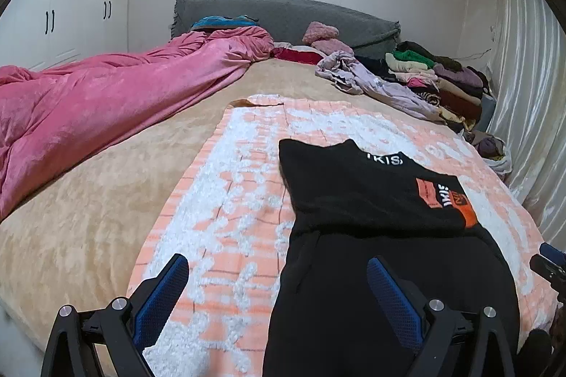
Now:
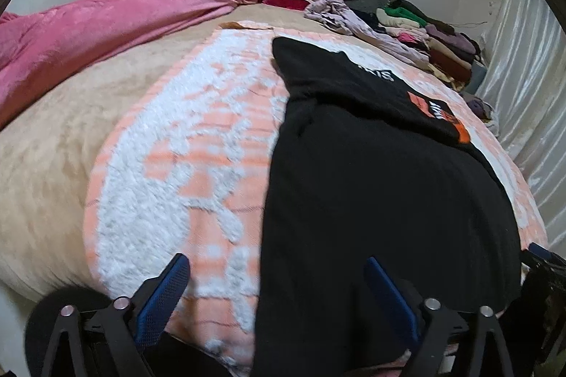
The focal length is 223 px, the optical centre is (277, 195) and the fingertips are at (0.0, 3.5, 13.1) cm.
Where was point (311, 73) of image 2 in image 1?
[316, 190]
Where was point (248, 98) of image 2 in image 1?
[255, 229]
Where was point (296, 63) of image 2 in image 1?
[302, 176]
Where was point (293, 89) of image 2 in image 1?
[298, 214]
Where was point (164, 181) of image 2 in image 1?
[187, 326]
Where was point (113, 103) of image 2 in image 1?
[131, 221]
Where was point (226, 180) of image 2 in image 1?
[237, 327]
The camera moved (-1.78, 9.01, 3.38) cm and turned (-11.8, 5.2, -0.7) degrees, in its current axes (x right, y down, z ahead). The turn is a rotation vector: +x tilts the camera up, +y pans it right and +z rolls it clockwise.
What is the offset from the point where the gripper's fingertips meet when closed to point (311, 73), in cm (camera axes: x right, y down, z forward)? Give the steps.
Same point in image 1: (316, 190)
Lens distortion: too large to triangulate
Estimated depth ≈ 25.3 cm
Right of the camera ≈ 4.3 cm
Down from the camera ≈ -15.7 cm
From the fingertips = (right, down, depth) - fingertips = (4.3, -15.7, 25.3) - (0.0, 3.5, 13.1) = (4.3, -19.2, 12.2) cm
Between the fingers? no
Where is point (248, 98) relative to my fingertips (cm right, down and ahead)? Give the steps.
Same point in image 1: (255, 229)
Lens distortion: too large to triangulate
Estimated depth ≈ 22.0 cm
Right of the camera ≈ -3.2 cm
Down from the camera ≈ -10.4 cm
From the fingertips = (right, down, depth) - fingertips = (-3.2, -10.4, 22.0) - (0.0, 3.5, 13.1) = (-3.2, -13.9, 8.9) cm
Between the fingers? no
